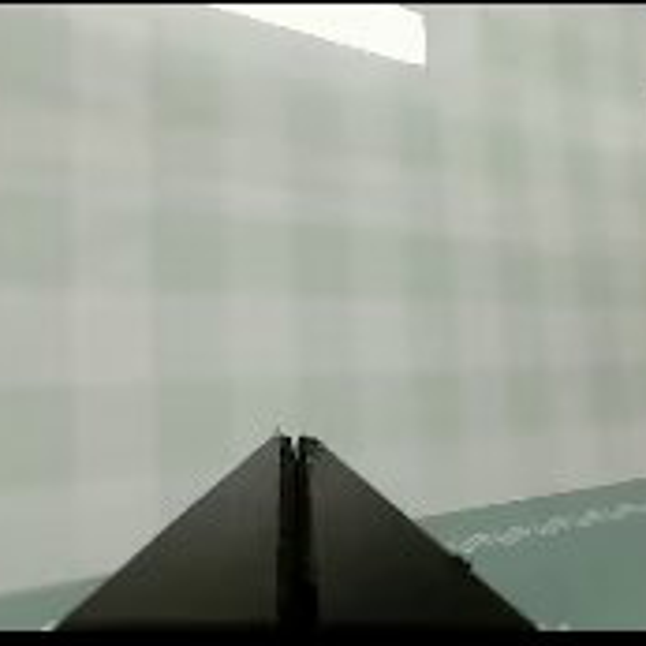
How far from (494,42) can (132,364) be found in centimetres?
33.2

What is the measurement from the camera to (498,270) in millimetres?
543

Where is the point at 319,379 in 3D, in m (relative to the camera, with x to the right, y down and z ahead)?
(-0.002, 0.028, 0.450)

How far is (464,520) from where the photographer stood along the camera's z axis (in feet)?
1.62

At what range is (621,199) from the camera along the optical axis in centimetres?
63.2

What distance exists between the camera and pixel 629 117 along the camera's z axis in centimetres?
65.6

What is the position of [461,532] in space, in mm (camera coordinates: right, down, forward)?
(75, 114, 490)

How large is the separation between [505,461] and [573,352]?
96 millimetres

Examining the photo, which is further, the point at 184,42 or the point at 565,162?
the point at 565,162

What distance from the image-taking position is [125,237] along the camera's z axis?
1.307 ft

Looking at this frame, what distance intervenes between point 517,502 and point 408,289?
0.14m

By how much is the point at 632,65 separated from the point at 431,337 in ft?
1.02

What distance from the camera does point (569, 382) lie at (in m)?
0.56

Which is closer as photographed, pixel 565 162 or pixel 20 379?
pixel 20 379

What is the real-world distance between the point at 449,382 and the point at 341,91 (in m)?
0.17

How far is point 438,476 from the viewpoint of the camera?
1.599 ft

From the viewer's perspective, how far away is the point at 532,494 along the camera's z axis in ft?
1.73

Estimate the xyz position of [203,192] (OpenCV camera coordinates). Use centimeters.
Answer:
(-5.7, -6.2, 42.7)

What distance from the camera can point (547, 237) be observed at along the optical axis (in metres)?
0.58

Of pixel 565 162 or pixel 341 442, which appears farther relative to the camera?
pixel 565 162

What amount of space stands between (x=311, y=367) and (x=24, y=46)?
19.8 centimetres
